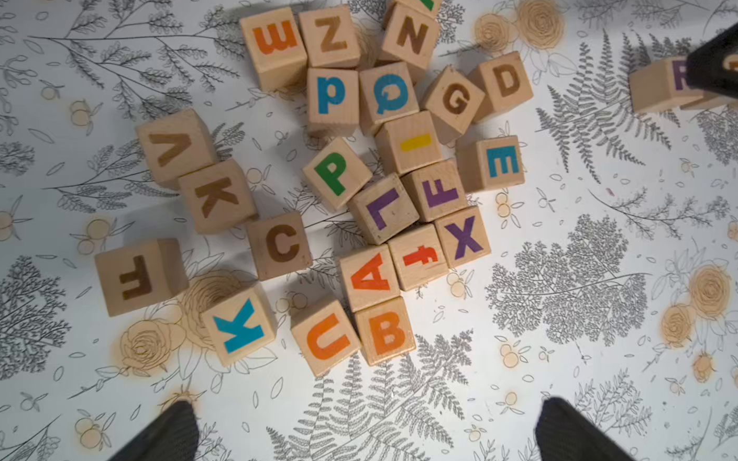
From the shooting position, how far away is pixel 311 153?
22.4 centimetres

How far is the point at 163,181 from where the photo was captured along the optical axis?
18.0 cm

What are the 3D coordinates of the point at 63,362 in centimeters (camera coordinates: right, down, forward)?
(-16.9, 6.8, 19.5)

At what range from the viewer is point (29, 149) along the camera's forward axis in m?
0.192

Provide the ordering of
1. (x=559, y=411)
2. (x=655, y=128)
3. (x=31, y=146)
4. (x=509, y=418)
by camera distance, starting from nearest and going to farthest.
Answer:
(x=559, y=411) < (x=31, y=146) < (x=509, y=418) < (x=655, y=128)

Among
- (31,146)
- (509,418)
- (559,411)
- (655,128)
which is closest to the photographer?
(559,411)

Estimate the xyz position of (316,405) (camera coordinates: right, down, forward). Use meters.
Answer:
(-0.033, 0.102, 0.223)

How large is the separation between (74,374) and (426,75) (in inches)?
10.70

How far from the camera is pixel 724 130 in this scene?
0.967ft

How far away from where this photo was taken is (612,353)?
26.8 cm

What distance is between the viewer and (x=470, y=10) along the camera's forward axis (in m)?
0.249

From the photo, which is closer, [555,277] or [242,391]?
[242,391]

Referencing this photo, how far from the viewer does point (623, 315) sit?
0.888 feet

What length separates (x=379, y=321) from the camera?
0.202 metres

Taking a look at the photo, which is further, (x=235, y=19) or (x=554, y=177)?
(x=554, y=177)

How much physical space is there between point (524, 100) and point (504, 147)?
0.033 m

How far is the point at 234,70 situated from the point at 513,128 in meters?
0.194

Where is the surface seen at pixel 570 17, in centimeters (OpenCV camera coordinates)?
(15.4, -15.4, 26.7)

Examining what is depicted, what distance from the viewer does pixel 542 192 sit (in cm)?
25.9

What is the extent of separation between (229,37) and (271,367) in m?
0.193

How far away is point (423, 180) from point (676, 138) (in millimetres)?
230

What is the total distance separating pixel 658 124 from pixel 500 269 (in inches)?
6.88
